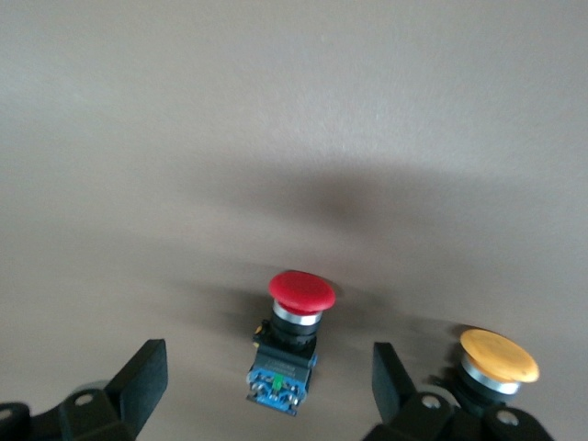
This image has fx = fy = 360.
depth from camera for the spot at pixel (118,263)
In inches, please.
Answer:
10 inches, roughly.
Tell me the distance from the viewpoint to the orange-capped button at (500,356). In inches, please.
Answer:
8 inches from the camera.
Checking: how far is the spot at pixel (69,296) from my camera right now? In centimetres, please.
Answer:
26 centimetres.
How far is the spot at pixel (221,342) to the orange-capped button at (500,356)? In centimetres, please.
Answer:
The distance is about 17 centimetres.
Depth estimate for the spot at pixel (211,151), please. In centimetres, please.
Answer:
Roughly 22 centimetres from the viewpoint.
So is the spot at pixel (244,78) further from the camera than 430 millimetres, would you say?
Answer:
no
